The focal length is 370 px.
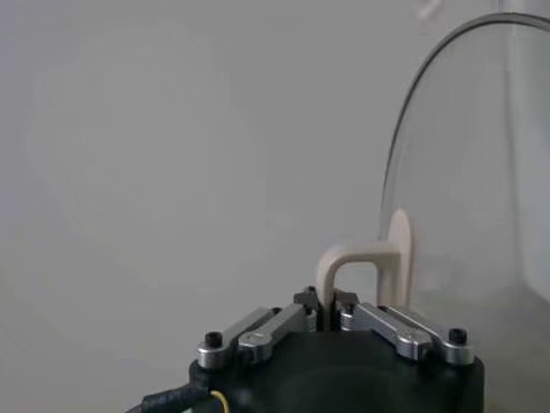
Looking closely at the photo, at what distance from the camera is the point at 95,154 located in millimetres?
638

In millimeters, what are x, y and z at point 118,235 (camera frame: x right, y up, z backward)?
(-269, -50, -656)

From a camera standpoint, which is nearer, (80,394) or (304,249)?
(304,249)

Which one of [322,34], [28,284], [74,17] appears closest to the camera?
[322,34]

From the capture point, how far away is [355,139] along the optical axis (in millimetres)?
569

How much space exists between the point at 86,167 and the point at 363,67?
482 mm

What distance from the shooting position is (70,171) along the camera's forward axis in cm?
65.0

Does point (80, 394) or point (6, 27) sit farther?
point (80, 394)

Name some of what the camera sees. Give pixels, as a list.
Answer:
- cover [527, 168]

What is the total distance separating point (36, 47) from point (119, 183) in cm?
24.9

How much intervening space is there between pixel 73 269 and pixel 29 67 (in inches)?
13.54

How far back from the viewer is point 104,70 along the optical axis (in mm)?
611

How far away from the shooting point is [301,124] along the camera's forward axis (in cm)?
57.7

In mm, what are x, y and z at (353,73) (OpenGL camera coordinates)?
(120, 201, -552)

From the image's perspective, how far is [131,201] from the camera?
0.642 metres

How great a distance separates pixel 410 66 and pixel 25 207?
688mm

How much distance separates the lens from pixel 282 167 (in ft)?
1.947

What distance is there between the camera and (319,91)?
1.852 ft
